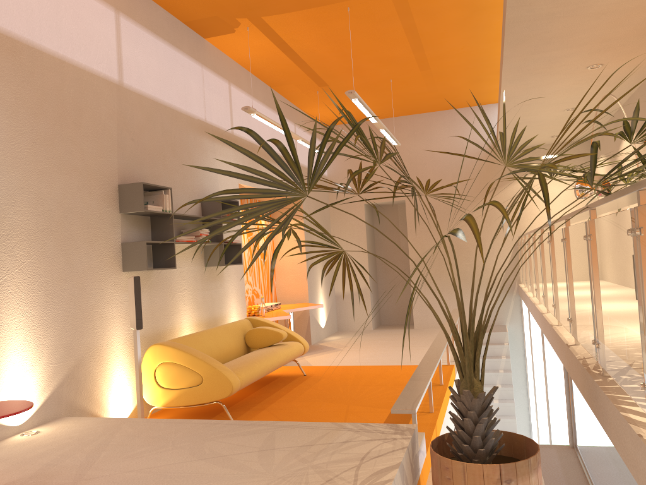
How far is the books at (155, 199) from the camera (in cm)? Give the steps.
Edge pixels: (143, 200), (165, 200)
Physical size ≈ 21.1 cm
Apparent size = 165 − 143 = 22 px
Focal length ≈ 560 px
Distance from the camera = focal length × physical size ÷ apparent size = 560 × 21.1 ÷ 22 = 537.1 cm
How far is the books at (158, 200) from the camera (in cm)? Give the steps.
Edge pixels: (145, 200), (171, 200)
Physical size ≈ 25.2 cm
Apparent size = 171 − 145 = 26 px
Distance from the camera = focal length × physical size ÷ apparent size = 560 × 25.2 ÷ 26 = 542.8 cm
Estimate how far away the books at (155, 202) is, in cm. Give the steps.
Edge pixels: (143, 202), (164, 202)
Physical size ≈ 20.1 cm
Apparent size = 164 − 143 = 21 px
Distance from the camera = focal length × physical size ÷ apparent size = 560 × 20.1 ÷ 21 = 536.0 cm
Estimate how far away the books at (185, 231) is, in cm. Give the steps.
Edge pixels: (180, 230), (209, 230)
Physical size ≈ 30.9 cm
Apparent size = 209 − 180 = 29 px
Distance from the camera = focal length × physical size ÷ apparent size = 560 × 30.9 ÷ 29 = 596.7 cm
